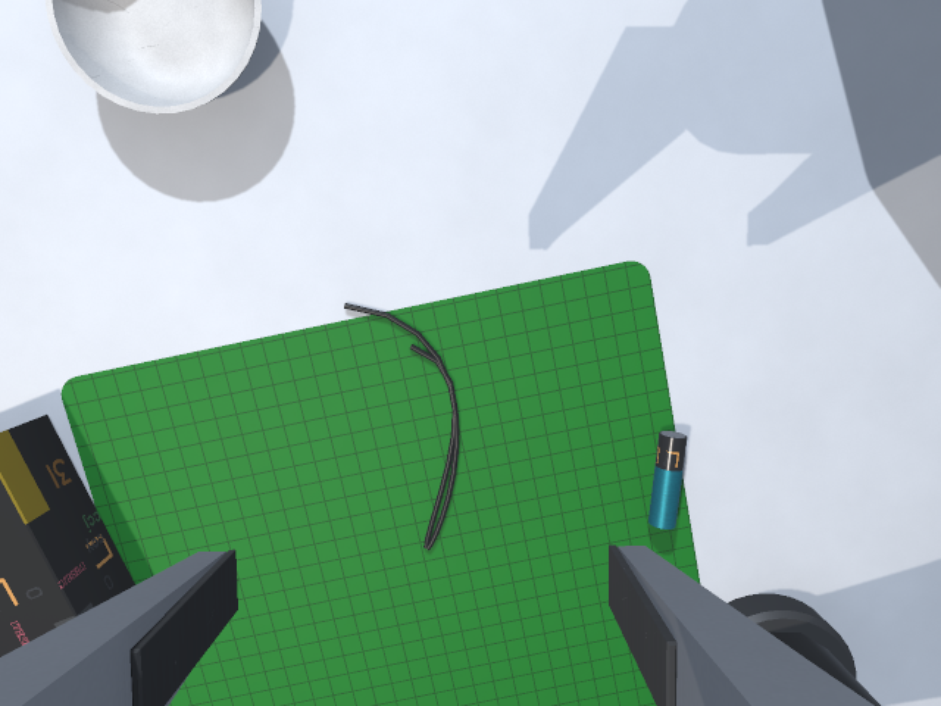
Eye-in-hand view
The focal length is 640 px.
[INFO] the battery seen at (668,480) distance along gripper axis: 7.8 inches.
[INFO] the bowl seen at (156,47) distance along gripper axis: 7.3 inches.
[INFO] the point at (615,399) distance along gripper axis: 8.2 inches.
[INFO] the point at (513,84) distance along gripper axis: 7.6 inches.
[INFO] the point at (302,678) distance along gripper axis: 8.5 inches.
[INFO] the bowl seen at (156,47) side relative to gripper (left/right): Left.
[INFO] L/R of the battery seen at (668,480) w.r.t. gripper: Right.
